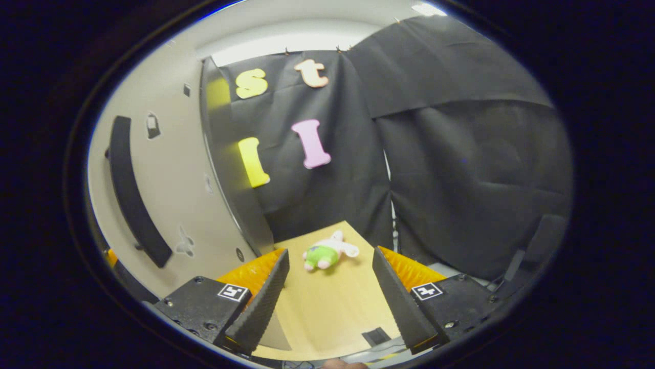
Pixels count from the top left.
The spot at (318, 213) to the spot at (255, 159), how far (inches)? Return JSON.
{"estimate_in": 19.7}
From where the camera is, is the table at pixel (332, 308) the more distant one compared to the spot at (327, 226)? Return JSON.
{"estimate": false}
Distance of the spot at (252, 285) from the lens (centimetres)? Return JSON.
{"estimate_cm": 8.1}
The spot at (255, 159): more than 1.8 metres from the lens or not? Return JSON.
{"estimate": false}
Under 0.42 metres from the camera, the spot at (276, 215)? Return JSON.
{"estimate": false}
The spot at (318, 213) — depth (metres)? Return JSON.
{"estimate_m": 0.951}
